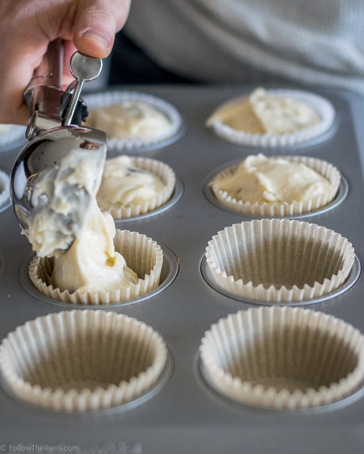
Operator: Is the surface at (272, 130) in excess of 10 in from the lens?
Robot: Yes.
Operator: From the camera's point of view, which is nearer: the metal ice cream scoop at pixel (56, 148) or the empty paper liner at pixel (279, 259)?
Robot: Closer: the metal ice cream scoop
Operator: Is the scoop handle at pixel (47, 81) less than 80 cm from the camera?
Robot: Yes.
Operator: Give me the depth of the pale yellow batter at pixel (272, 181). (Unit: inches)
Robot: 17.2 in, roughly.
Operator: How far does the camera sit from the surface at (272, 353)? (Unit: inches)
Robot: 13.7 in.
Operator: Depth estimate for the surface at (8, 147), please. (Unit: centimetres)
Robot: Somewhere near 48.9 cm.
